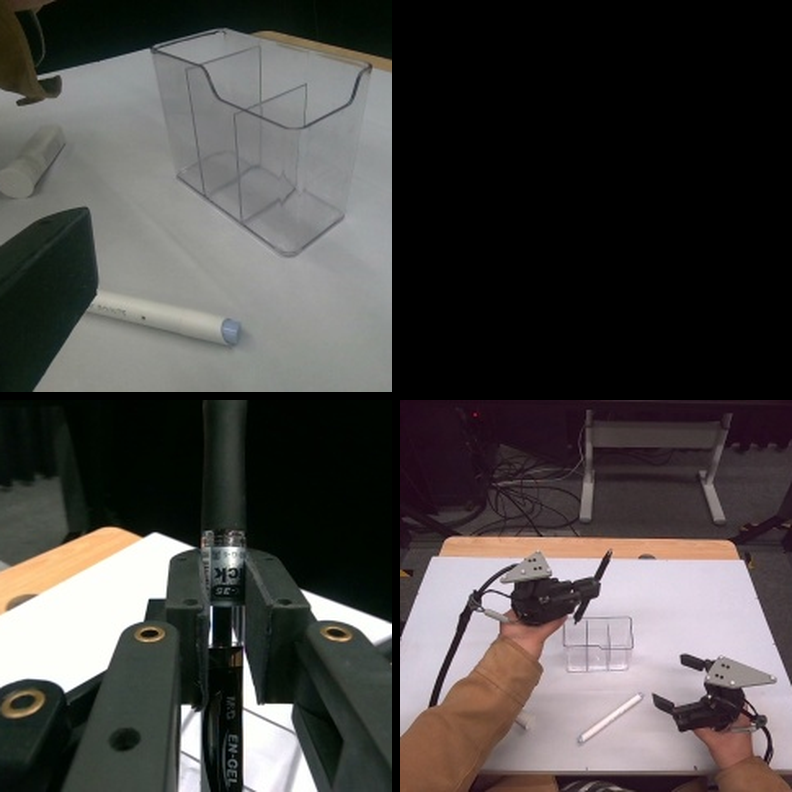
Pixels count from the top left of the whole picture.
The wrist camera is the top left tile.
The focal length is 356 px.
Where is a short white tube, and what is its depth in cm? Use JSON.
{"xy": [31, 160], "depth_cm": 28.5}
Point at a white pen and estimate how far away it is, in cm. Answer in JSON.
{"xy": [162, 314], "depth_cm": 17.6}
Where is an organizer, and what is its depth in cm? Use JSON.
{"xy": [260, 139], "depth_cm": 18.0}
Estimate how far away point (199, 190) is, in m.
0.265
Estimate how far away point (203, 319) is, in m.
0.172
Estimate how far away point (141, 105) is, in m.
0.409
